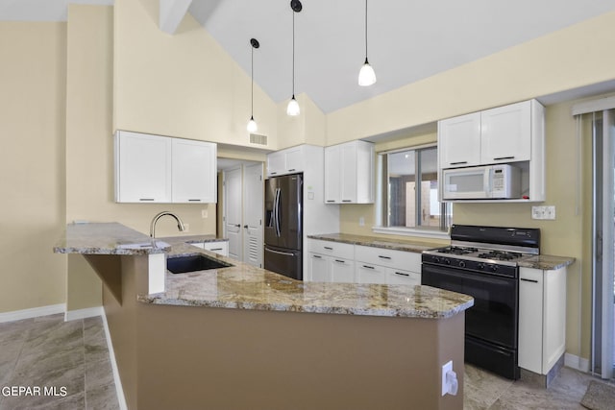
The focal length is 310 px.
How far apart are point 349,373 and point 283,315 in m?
0.35

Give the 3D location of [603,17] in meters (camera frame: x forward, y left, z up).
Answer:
(2.24, -2.13, 1.34)

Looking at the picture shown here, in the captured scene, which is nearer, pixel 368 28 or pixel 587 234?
pixel 587 234

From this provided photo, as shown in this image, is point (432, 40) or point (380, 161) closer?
point (432, 40)

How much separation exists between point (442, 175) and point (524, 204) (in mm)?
754

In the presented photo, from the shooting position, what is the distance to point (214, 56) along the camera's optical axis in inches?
167

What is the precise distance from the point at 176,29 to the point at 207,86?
0.72 meters

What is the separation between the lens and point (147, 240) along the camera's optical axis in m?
1.68

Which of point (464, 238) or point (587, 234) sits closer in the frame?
point (587, 234)

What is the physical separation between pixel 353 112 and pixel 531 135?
213 centimetres

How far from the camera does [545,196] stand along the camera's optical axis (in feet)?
9.05

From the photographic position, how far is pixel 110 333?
115 inches

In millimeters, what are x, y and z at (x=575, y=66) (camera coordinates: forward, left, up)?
(2383, -2039, 1054)

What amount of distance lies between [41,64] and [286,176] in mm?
3223

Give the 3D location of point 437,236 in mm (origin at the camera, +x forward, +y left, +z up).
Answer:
(3549, -1477, -360)

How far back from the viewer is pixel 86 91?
3699 millimetres

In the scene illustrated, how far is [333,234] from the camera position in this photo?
4.58 metres

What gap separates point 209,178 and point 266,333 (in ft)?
10.3

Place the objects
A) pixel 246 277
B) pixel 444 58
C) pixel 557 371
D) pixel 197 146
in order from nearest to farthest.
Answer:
pixel 246 277 < pixel 557 371 < pixel 444 58 < pixel 197 146

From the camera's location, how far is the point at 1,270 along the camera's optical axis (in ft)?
11.8

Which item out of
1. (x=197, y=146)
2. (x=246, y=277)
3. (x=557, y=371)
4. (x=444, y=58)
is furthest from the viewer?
(x=197, y=146)

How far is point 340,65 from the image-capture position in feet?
12.1

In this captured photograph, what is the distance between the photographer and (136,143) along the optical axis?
3621mm
